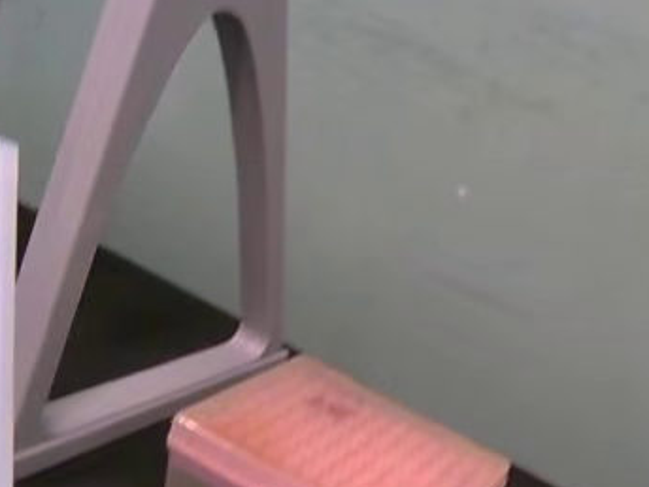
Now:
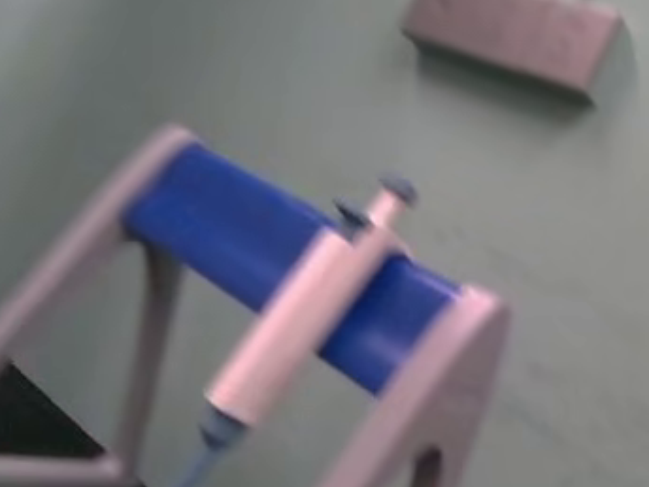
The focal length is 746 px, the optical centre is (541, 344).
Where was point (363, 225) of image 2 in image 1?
out of view
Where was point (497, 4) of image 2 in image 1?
out of view
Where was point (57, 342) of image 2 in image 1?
out of view
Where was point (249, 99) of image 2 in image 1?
out of view
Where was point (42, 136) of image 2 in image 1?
out of view
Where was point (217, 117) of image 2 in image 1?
out of view
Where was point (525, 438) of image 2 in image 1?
[417, 72]
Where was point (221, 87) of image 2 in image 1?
out of view
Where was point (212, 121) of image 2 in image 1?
out of view
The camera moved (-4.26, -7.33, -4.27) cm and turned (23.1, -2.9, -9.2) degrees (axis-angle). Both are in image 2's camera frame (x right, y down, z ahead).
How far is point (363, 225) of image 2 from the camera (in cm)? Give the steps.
In image 1: out of view, so can't triangulate
Estimated depth ≈ 37.0 cm
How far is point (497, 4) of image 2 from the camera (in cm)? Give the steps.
In image 1: out of view, so can't triangulate
Estimated depth ≈ 81.9 cm
